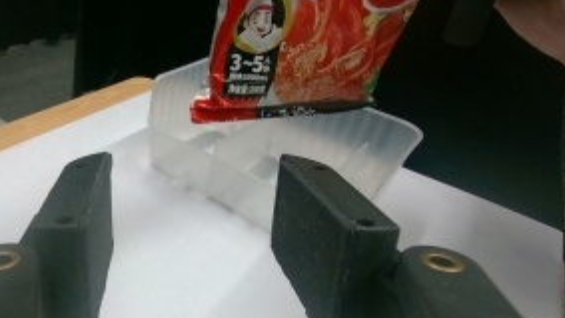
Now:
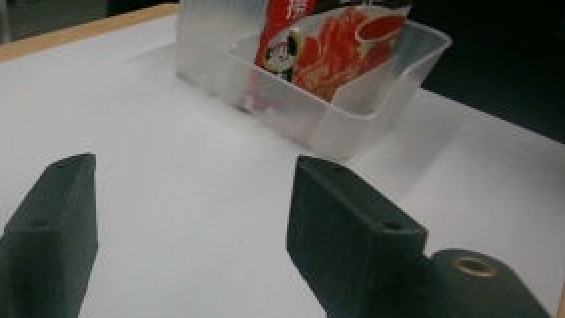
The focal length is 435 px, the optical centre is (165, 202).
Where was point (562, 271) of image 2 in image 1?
out of view
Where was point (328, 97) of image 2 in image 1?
hidden
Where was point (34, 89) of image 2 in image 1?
[7, 194]
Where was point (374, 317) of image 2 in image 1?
on the gripper
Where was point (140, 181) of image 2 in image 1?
[125, 302]
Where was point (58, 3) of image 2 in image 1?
[23, 55]
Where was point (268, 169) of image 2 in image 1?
[255, 273]
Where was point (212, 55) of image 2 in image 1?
[189, 151]
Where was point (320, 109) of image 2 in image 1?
hidden
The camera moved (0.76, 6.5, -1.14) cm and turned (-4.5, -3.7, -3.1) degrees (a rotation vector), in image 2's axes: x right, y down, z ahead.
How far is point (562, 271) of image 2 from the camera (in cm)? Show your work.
In image 1: out of view, so can't triangulate
Estimated depth ≈ 32.3 cm
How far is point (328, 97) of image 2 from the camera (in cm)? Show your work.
In image 1: hidden, so can't triangulate
Estimated depth ≈ 43.4 cm
